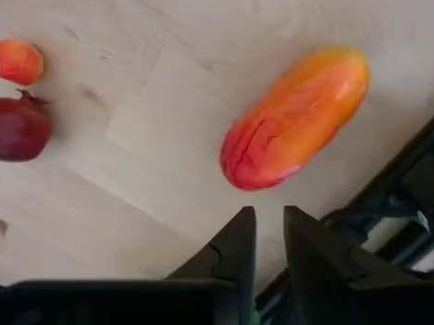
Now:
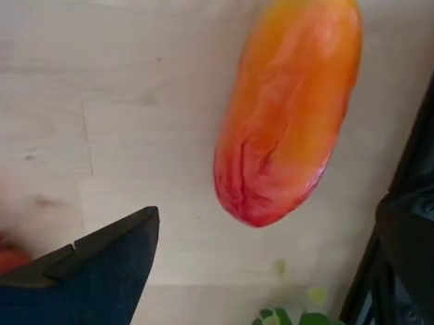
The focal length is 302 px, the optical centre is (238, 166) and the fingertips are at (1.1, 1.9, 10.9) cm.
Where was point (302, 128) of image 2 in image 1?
[301, 132]
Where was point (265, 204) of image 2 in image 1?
[252, 171]
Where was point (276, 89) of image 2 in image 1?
[299, 99]
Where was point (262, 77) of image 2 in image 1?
[294, 88]
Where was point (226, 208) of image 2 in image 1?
[222, 162]
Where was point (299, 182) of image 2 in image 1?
[281, 167]
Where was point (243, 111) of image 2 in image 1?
[271, 103]
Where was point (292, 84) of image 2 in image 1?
[310, 101]
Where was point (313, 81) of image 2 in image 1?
[322, 107]
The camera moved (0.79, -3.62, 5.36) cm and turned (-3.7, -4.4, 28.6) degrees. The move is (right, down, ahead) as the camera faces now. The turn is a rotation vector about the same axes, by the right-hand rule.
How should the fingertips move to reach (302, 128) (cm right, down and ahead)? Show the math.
In image 1: (301, 132)
Lens distortion: small
Without the rotation = (301, 132) rotated by (3.7, 4.4, -28.6) degrees = (296, 79)
Disparity in y = 79 − 128 = -49 px
Pixels from centre = 79 − 166 = -87 px
Depth = (focal length × move down − pixels from centre × move ahead) / disparity = (302 × (-3.62) − (-87) × 5.36) / (-49) = (-1093.24 − (-466.32)) / (-49) = -626.92 / (-49) = 12.8 cm
Right of the camera = (x − centre x) × depth / focal length = (302 − 238) × 12.8 / 302 = 2.7 cm
Down from the camera = (y − centre y) × depth / focal length = (128 − 166) × 12.8 / 302 = -1.6 cm
Offset = (right, down, depth) − fingertips = (2.7, -1.6, 12.8) − (1.1, 1.9, 10.9) = (1.6, -3.5, 1.9) cm
Between the fingers? no
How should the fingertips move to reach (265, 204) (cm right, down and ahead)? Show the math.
In image 1: (252, 171)
Lens distortion: small
Without the rotation = (252, 171) rotated by (3.7, 4.4, -28.6) degrees = (270, 139)
Disparity in y = 139 − 204 = -65 px
Pixels from centre = 139 − 166 = -27 px
Depth = (focal length × move down − pixels from centre × move ahead) / disparity = (302 × (-3.62) − (-27) × 5.36) / (-65) = (-1093.24 − (-144.72)) / (-65) = -948.52 / (-65) = 14.6 cm
Right of the camera = (x − centre x) × depth / focal length = (265 − 238) × 14.6 / 302 = 1.3 cm
Down from the camera = (y − centre y) × depth / focal length = (204 − 166) × 14.6 / 302 = 1.8 cm
Offset = (right, down, depth) − fingertips = (1.3, 1.8, 14.6) − (1.1, 1.9, 10.9) = (0.2, -0.1, 3.7) cm
Between the fingers? no
